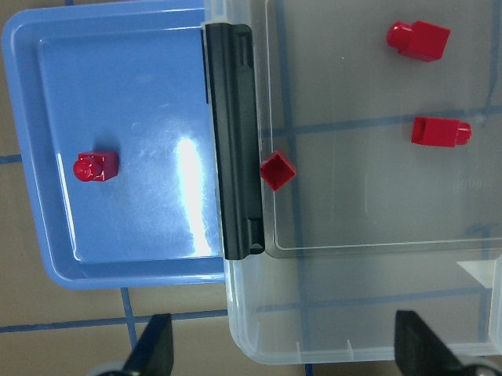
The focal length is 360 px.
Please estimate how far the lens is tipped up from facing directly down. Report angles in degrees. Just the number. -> 13
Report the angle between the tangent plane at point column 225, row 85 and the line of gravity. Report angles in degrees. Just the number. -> 83
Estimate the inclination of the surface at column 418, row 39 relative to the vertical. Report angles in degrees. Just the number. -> 88
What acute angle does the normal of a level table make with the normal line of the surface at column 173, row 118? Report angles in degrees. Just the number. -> 0
